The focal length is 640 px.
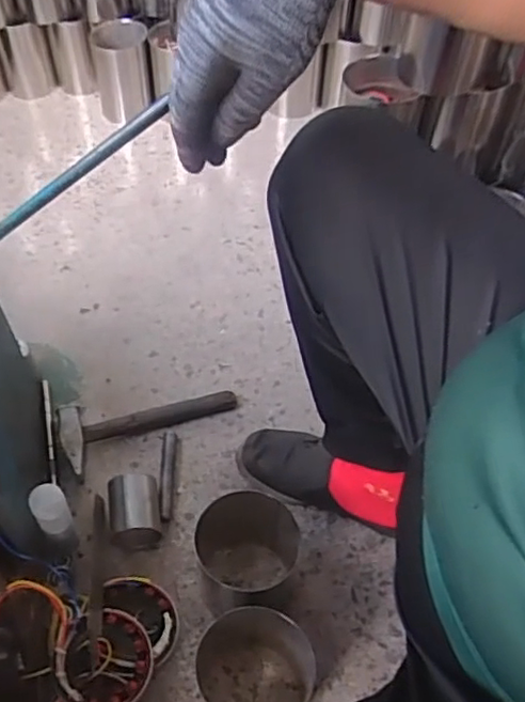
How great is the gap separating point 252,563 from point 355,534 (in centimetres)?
15.0

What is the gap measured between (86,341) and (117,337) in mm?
53

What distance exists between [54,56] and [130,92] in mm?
248

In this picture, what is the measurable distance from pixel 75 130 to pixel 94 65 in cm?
14.7

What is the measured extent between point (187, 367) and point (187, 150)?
0.609 m

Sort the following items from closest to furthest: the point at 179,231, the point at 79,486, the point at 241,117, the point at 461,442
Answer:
the point at 461,442, the point at 241,117, the point at 79,486, the point at 179,231

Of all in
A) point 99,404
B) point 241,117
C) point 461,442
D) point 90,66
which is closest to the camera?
point 461,442

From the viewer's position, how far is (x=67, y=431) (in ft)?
2.986

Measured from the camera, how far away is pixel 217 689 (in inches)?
28.73

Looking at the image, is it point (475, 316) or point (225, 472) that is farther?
point (225, 472)

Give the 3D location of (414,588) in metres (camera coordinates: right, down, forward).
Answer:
(0.121, 0.190, 0.503)

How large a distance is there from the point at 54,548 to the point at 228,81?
2.043ft

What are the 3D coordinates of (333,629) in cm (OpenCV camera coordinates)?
(9.1, 35.9, 79.1)

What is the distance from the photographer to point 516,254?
0.548 metres

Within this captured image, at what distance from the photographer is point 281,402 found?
1010 mm

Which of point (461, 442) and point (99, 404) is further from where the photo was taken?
point (99, 404)

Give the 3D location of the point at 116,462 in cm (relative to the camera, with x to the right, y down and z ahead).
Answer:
(-22.0, 16.9, 93.0)

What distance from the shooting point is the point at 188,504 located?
0.906 meters

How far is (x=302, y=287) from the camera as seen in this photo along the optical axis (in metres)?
0.601

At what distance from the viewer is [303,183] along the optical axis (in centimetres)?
56.6

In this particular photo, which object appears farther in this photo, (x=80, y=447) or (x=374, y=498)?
(x=80, y=447)

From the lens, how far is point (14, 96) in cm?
155.8

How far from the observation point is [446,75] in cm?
95.3
